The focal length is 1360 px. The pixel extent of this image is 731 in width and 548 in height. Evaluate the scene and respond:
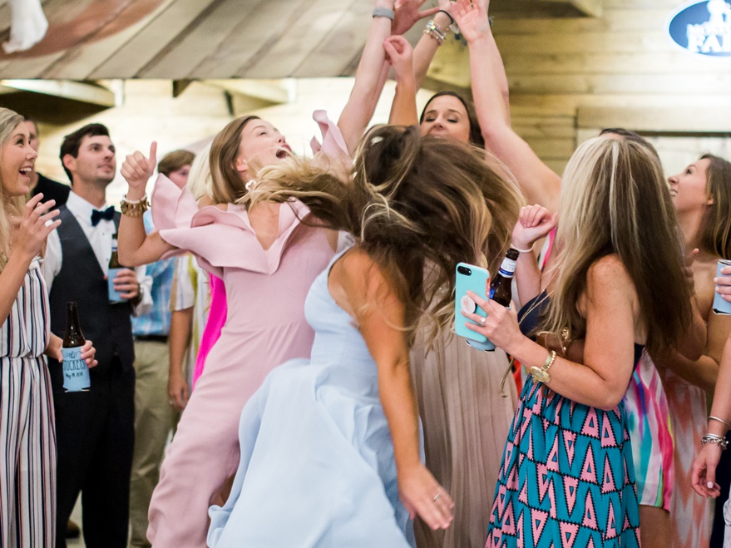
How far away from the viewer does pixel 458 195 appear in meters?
3.16

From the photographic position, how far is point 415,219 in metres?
3.14

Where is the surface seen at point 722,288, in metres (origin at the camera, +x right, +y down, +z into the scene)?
(0.74, 0.03, 2.81)

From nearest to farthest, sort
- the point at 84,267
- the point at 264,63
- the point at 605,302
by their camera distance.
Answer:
the point at 605,302
the point at 84,267
the point at 264,63

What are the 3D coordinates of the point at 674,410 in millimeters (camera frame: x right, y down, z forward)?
(863, 380, 3757)

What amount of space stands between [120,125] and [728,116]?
15.1ft

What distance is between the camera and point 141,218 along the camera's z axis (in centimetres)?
427

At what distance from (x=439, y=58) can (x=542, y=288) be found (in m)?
6.20

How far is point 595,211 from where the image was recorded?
287 cm

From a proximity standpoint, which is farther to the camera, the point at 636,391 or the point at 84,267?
the point at 84,267

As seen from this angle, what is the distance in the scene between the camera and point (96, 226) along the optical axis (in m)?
4.92

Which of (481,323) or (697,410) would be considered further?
(697,410)

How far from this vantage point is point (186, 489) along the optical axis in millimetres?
3415

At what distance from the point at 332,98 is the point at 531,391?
7.20 metres

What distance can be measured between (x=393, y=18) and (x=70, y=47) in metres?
5.36

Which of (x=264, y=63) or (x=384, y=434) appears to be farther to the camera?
(x=264, y=63)

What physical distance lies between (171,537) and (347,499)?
651 millimetres

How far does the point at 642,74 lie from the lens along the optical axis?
930cm

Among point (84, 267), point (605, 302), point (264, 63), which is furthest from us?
point (264, 63)

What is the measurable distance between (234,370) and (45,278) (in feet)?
2.13

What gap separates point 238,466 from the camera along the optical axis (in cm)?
340

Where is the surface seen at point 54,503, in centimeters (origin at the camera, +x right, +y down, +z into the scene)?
(-83, 61, 361)

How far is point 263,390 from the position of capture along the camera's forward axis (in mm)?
3184
